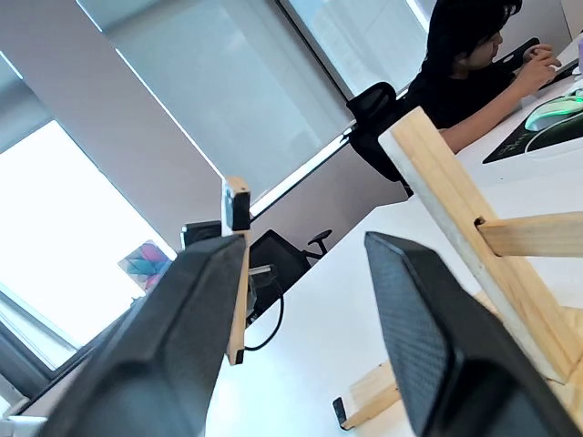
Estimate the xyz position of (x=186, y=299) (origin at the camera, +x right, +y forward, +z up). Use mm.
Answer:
(-24, 61, -15)

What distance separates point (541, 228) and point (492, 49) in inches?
41.14

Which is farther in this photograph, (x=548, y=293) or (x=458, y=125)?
(x=458, y=125)

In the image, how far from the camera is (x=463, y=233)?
0.195 m

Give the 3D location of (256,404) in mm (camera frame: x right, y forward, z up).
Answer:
(-64, 452, -281)

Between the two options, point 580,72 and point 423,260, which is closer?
point 423,260

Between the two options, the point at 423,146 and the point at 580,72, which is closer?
the point at 423,146

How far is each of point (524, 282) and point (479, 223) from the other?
0.168 feet

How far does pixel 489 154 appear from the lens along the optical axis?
2.244 ft

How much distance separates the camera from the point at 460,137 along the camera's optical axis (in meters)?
0.849

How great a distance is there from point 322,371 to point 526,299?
0.972 ft

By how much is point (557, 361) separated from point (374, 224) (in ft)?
2.005

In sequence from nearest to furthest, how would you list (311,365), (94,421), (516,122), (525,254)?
1. (94,421)
2. (525,254)
3. (311,365)
4. (516,122)

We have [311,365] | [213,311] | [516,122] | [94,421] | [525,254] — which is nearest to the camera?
[94,421]

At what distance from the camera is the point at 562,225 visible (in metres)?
0.149

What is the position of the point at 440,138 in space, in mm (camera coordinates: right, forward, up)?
(107, 205, 69)

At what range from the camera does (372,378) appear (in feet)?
1.032

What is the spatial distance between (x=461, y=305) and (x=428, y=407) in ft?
0.080

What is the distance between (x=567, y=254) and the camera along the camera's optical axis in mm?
154

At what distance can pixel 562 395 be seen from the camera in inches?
7.12

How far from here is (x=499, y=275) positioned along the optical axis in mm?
192

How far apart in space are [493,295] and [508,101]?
86.0cm

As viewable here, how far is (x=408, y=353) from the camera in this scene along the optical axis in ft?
0.234
